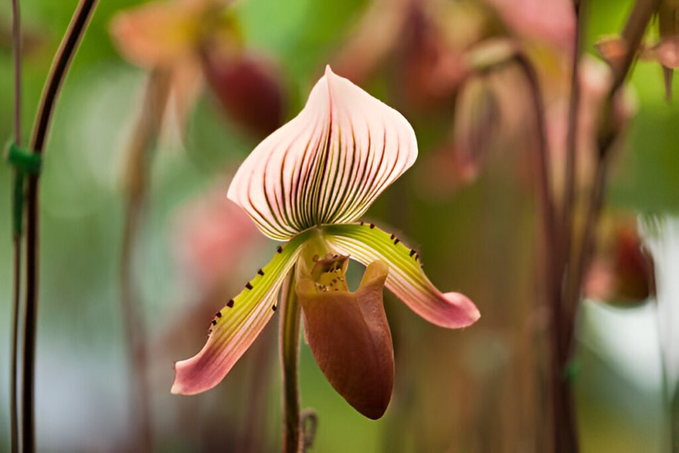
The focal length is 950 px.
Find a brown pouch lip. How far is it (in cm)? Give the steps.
Pixel: (351, 339)
Opposite edges: (337, 288), (374, 419)
Apparent span = √((374 - 337)² + (419 - 288)²) = 136 px
Physical span ≈ 3.4 cm
Depth = focal length · physical span / apparent span = 950 · 3.4 / 136 = 23.8 cm
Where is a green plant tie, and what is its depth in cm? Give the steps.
Pixel: (20, 174)
Opposite edges: (16, 236), (23, 149)
Apparent span = √((23 - 16)² + (236 - 149)²) = 87 px
Physical span ≈ 2.5 cm
Depth = focal length · physical span / apparent span = 950 · 2.5 / 87 = 27.3 cm
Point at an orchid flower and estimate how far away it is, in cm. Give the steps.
Pixel: (321, 246)
Opposite edges: (332, 385), (345, 80)
Apparent span = √((345 - 332)² + (385 - 80)²) = 305 px
Physical span ≈ 8.2 cm
Depth = focal length · physical span / apparent span = 950 · 8.2 / 305 = 25.5 cm
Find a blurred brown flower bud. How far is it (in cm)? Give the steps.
Pixel: (476, 125)
Opposite edges: (468, 180), (481, 76)
Apparent span = √((481 - 468)² + (180 - 76)²) = 105 px
Physical span ≈ 3.5 cm
Depth = focal length · physical span / apparent span = 950 · 3.5 / 105 = 31.7 cm
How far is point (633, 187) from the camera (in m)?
0.296
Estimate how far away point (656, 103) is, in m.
0.292
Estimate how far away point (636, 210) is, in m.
0.296
